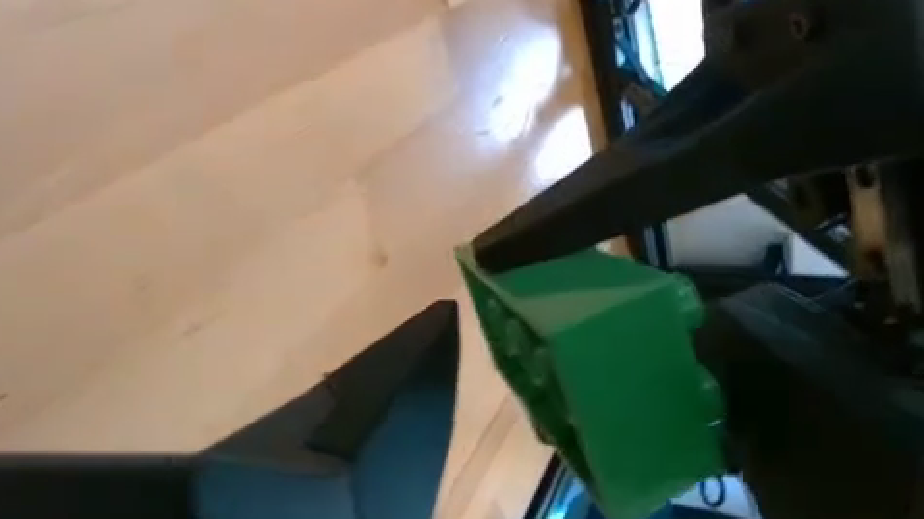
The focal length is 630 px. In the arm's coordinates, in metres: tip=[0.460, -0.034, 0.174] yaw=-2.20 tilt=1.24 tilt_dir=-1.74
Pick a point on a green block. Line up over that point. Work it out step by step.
Green block: pixel (598, 367)
Where the gripper would land: (487, 324)
Error right in the picture ≈ -0.021 m, ignoring height (the point only appears right of the landing spot because of the viewpoint)
Error up in the picture ≈ -0.004 m
Picture right, in the arm's axes = (cos(yaw), sin(yaw)) = (cos(-2.20), sin(-2.20)) = (-0.589, -0.808)
Picture up, in the arm's axes = (-sin(yaw), cos(yaw)) = (0.808, -0.589)
Move = error right × picture right + error up × picture up = -0.021 × (-0.589, -0.808) + (-0.004) × (0.808, -0.589) = (0.009, 0.019) m
Goal = tip + move = (0.460, -0.034) + (0.009, 0.019) = (0.469, -0.015) m
Distance to move = √(0.009² + 0.019²) = 0.021 m
Lined up before moving (within 0.02 m)? 0.021 ≥ 0.02, so no
